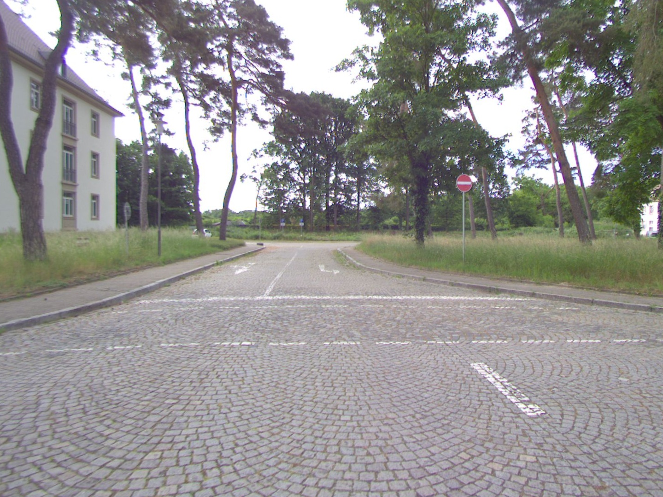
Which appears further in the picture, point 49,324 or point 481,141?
point 481,141

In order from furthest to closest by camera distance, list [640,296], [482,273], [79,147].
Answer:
[79,147], [482,273], [640,296]

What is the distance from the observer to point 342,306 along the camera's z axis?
28.8ft

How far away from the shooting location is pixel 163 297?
10865 mm

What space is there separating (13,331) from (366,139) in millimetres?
15928

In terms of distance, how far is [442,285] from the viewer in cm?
1311

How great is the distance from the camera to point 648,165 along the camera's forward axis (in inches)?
744

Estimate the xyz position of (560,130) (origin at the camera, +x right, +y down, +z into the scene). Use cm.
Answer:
(1149, -571, 2200)

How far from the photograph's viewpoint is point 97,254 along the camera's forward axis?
1465 cm

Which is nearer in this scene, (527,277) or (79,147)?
(527,277)

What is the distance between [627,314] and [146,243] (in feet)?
59.7

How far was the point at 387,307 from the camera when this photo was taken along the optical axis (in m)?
8.69

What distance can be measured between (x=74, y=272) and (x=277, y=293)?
19.5ft

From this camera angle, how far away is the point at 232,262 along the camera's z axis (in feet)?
67.5

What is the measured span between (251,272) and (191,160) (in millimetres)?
28513

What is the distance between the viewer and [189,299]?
10.3 meters

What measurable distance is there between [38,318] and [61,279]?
4028 millimetres

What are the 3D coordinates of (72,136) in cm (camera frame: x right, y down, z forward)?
(-2057, -864, 3797)

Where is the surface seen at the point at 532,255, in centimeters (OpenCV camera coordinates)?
(612, 22, 1348)

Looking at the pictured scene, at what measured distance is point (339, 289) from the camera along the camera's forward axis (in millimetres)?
11660

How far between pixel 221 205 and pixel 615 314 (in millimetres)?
31410

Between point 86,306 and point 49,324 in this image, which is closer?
point 49,324

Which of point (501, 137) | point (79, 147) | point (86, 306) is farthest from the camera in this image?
point (79, 147)
